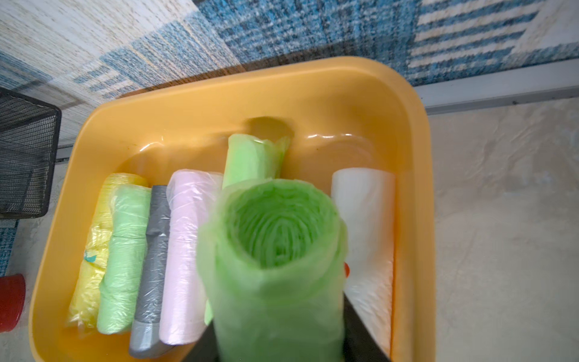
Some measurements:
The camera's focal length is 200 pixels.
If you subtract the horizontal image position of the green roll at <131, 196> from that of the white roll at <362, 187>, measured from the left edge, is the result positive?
yes
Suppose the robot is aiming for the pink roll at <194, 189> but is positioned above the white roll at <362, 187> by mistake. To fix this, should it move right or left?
left
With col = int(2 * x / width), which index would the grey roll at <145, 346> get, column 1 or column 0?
column 0
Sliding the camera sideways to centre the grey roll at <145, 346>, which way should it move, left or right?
left
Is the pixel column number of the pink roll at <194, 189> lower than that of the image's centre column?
yes
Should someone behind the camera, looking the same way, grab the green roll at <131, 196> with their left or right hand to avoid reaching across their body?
left
